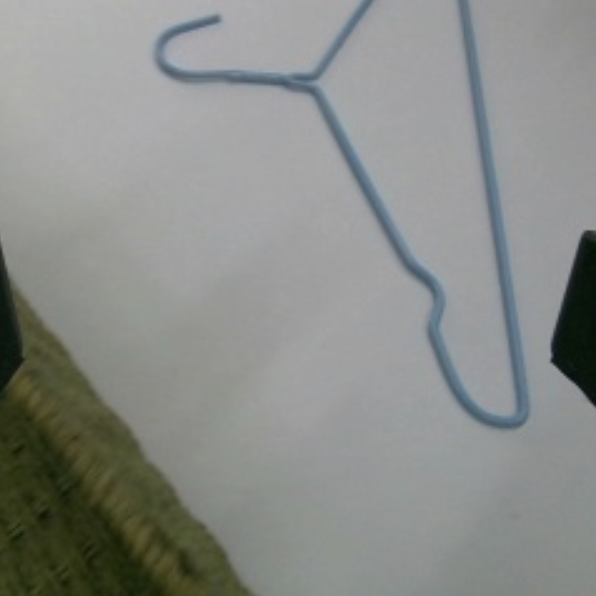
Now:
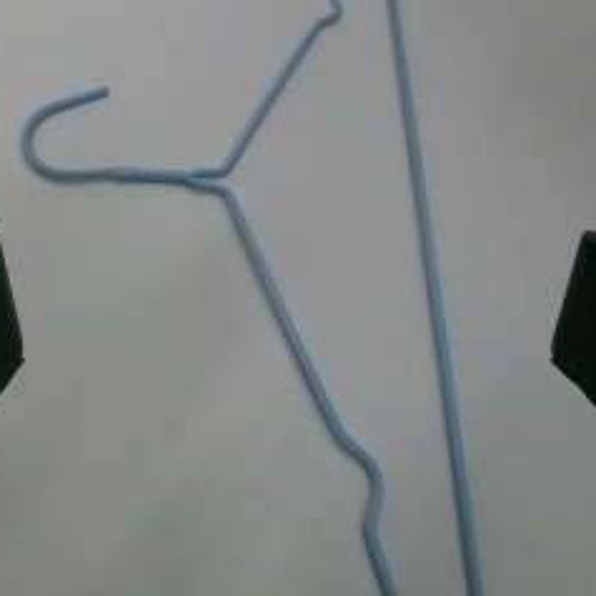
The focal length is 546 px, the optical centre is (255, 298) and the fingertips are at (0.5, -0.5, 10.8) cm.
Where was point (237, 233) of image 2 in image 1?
[326, 122]
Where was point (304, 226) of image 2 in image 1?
[381, 117]
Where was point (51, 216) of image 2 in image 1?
[179, 104]
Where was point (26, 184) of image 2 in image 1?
[158, 82]
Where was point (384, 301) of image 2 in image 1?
[447, 172]
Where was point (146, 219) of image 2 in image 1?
[253, 108]
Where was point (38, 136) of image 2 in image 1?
[167, 47]
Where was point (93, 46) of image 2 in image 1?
out of view
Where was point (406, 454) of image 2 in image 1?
[463, 279]
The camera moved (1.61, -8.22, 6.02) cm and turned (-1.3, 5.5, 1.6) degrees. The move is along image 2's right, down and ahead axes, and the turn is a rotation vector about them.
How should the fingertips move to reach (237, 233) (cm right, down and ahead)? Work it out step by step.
Same point in image 1: (326, 122)
Lens distortion: small
Without the rotation = (326, 122) rotated by (1.3, -5.5, -1.6) degrees = (268, 108)
Shift in y = 108 - 233 = -125 px
Pixels from centre = 108 - 298 = -190 px
Depth = (focal length * move down - pixels from centre * move ahead) / shift = (546 * (-8.22) - (-190) * 6.02) / (-125) = (-4488.12 - (-1143.8)) / (-125) = -3344.32 / (-125) = 26.8 cm
Right of the camera = (x - centre x) * depth / focal length = (237 - 255) * 26.8 / 546 = -0.9 cm
Down from the camera = (y - centre y) * depth / focal length = (233 - 298) * 26.8 / 546 = -3.2 cm
From the fingertips = (right, down, depth) - fingertips = (-0.9, -3.2, 26.8) - (0.5, -0.5, 10.8) = (-1.4, -2.7, 16.0) cm
Would the fingertips close on that exact spot? no
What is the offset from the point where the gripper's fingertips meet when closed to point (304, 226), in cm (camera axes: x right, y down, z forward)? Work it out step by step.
Same point in image 1: (381, 117)
Lens distortion: small
Without the rotation = (381, 117) rotated by (1.3, -5.5, -1.6) degrees = (322, 104)
Shift in y = 104 - 226 = -122 px
Pixels from centre = 104 - 298 = -194 px
Depth = (focal length * move down - pixels from centre * move ahead) / shift = (546 * (-8.22) - (-194) * 6.02) / (-122) = (-4488.12 - (-1167.88)) / (-122) = -3320.24 / (-122) = 27.2 cm
Right of the camera = (x - centre x) * depth / focal length = (304 - 255) * 27.2 / 546 = 2.4 cm
Down from the camera = (y - centre y) * depth / focal length = (226 - 298) * 27.2 / 546 = -3.6 cm
From the fingertips = (right, down, depth) - fingertips = (2.4, -3.6, 27.2) - (0.5, -0.5, 10.8) = (1.9, -3.1, 16.4) cm
Would the fingertips close on that exact spot? no
